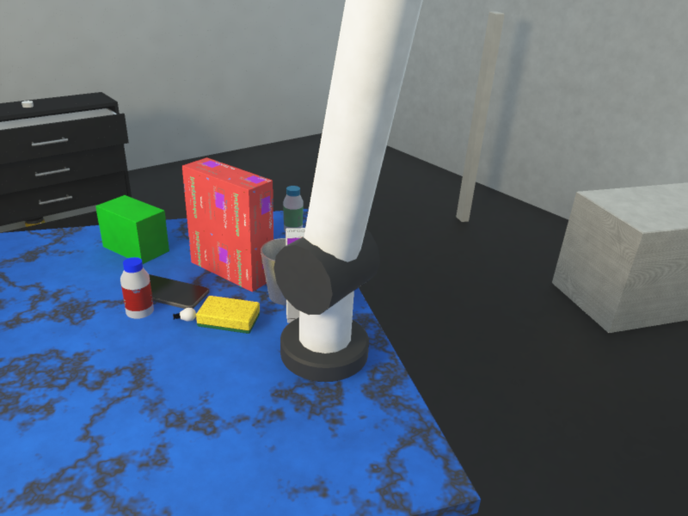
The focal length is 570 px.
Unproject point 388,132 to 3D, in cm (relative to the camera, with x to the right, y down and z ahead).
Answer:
(5.5, -15.5, 70.3)

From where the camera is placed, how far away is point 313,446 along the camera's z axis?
0.754m

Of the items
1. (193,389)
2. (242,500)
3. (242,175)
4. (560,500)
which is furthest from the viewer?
(560,500)

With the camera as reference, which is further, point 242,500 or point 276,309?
point 276,309

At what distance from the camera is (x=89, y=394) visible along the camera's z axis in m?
0.818

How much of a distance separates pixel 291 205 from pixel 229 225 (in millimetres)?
243

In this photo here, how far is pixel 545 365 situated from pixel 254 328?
5.572ft

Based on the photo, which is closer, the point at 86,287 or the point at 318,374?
the point at 318,374

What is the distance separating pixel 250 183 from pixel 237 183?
0.073 feet

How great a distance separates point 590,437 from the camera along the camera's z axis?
6.537 ft

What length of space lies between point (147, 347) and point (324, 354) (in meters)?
0.290

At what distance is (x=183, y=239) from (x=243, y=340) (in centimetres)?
38.9

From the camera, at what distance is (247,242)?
1.021 metres

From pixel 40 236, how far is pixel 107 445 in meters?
0.651

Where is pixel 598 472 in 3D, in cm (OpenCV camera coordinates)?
(83.3, 70.1, 186.0)

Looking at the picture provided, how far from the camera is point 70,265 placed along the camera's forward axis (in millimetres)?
1120

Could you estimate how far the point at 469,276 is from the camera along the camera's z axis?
9.551ft

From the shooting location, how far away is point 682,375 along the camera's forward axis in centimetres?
231.0

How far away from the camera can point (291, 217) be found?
4.147 feet

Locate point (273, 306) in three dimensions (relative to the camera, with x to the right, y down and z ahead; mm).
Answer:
(-127, 88, 1031)

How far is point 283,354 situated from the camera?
88.2 centimetres

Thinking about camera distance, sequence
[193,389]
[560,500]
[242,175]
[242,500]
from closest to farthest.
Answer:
[242,500]
[193,389]
[242,175]
[560,500]

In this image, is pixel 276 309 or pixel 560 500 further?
pixel 560 500
